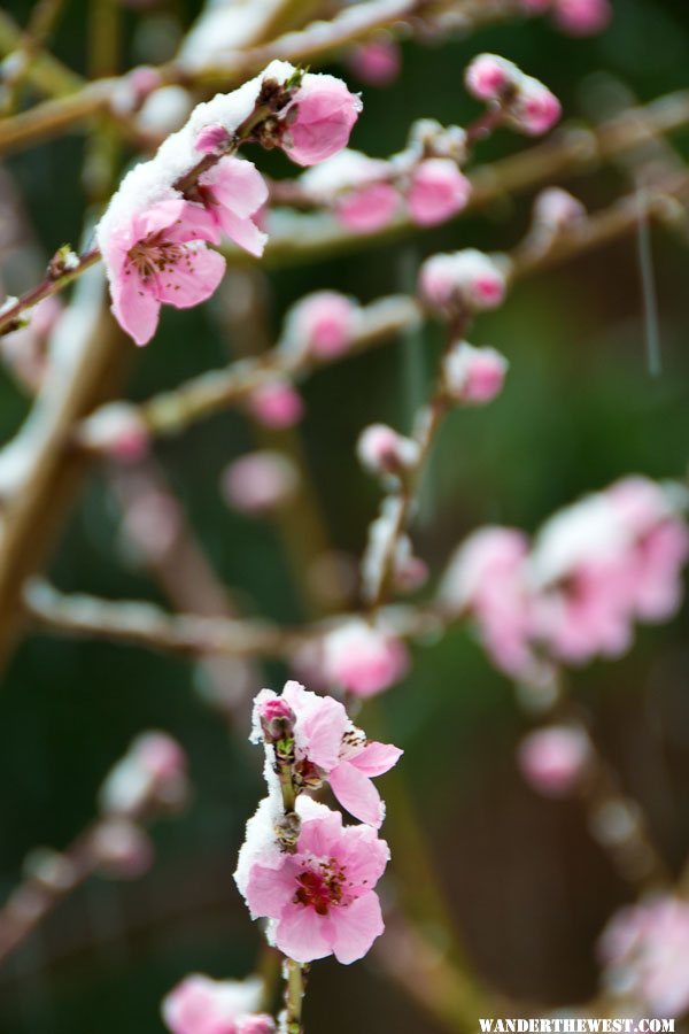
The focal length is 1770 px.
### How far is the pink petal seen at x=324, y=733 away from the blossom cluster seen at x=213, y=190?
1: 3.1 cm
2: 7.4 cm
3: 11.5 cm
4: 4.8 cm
3

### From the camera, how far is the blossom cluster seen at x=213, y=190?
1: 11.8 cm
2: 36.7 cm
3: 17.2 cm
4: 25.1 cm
2

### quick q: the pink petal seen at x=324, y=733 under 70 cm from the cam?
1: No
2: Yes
2

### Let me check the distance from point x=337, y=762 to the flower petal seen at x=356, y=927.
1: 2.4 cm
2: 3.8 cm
2

